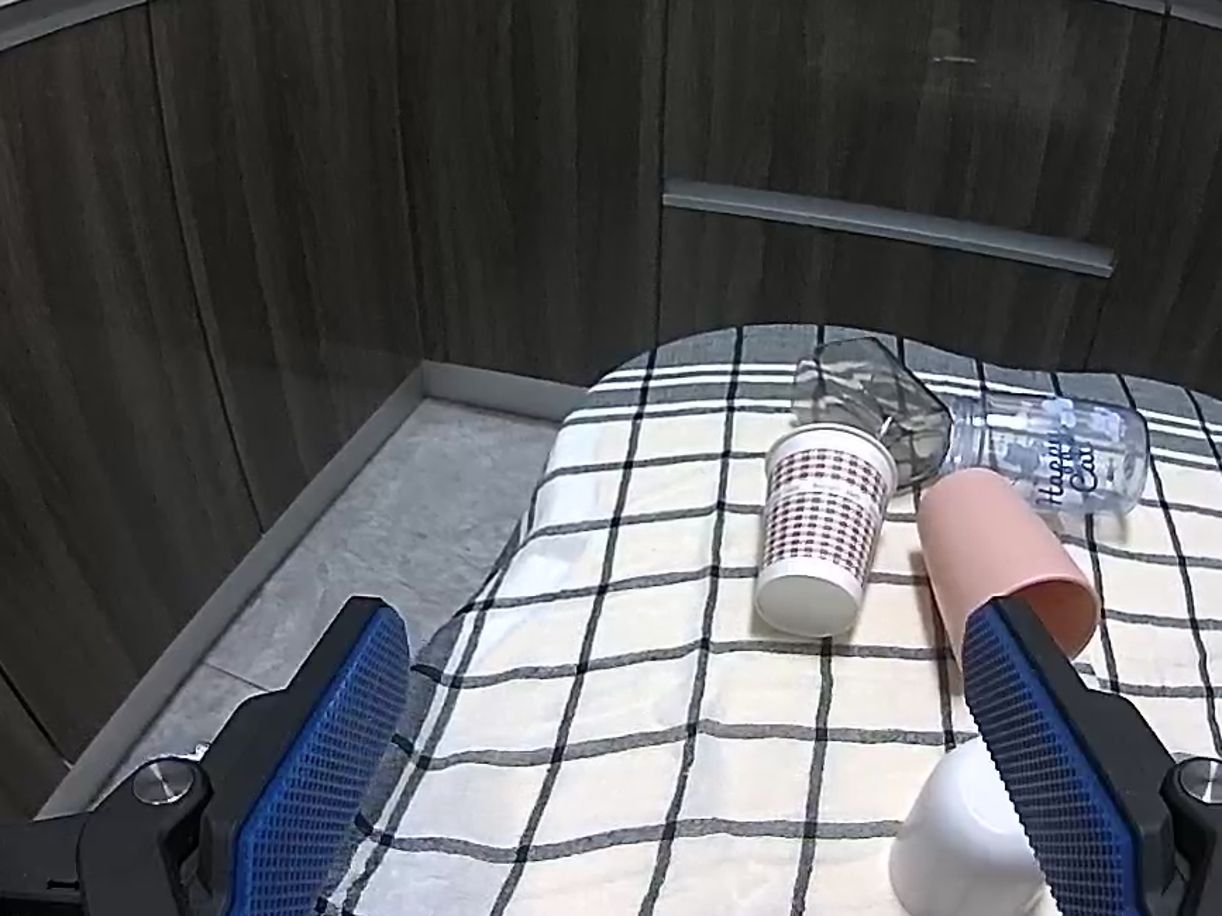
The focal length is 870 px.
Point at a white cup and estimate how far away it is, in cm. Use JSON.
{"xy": [964, 870], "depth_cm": 25.8}
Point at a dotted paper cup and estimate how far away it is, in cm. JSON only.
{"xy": [832, 482], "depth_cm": 42.2}
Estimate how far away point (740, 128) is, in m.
1.030
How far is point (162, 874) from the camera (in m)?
0.058
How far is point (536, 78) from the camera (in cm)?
105.5
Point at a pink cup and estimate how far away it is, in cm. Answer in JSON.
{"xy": [988, 546], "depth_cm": 38.5}
